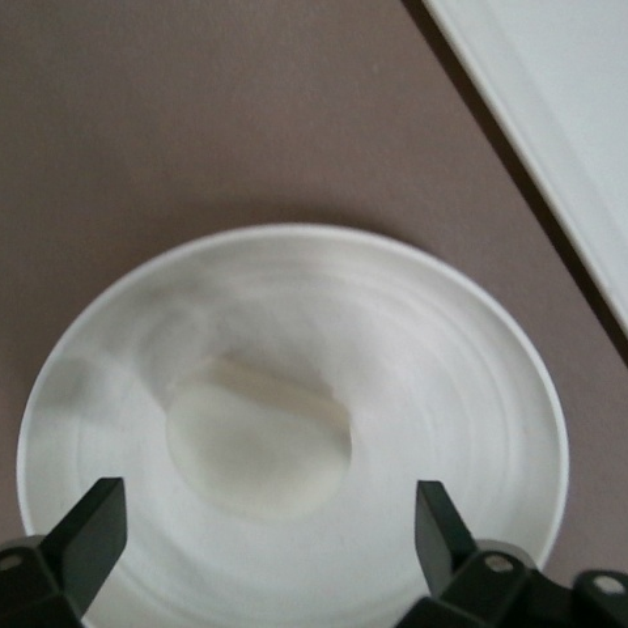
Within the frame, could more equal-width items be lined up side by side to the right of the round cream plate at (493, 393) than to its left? no
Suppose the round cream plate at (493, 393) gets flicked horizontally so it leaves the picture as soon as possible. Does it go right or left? right
